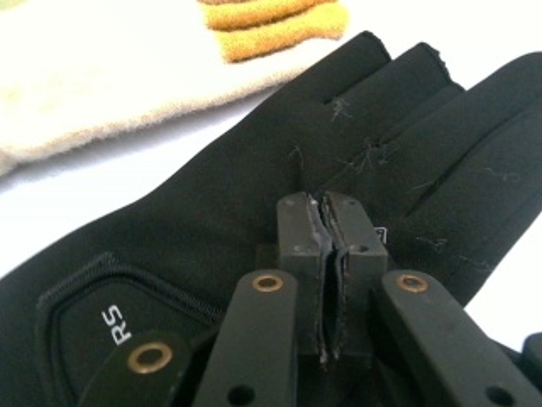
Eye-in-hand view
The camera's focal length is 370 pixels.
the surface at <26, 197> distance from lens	137 mm
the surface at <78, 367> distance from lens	85 mm
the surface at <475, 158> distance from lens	110 mm
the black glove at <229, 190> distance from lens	105 mm
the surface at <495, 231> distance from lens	95 mm
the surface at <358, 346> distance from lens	77 mm
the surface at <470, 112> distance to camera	124 mm
